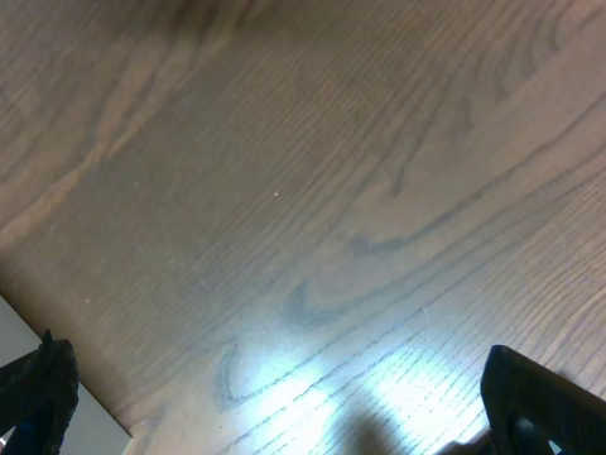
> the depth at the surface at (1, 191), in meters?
Looks like 0.322 meters.
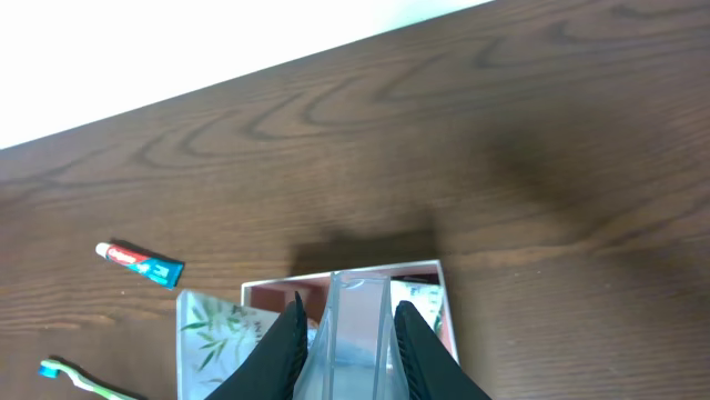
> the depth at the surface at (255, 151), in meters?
Looks like 0.512 meters.
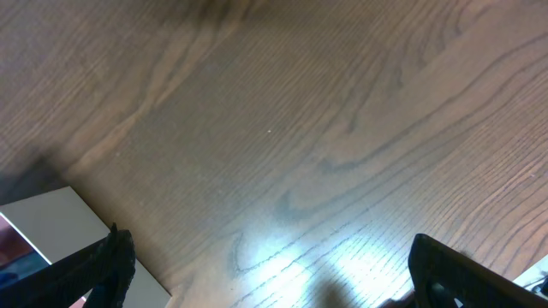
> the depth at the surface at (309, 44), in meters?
Looks like 0.320 meters.
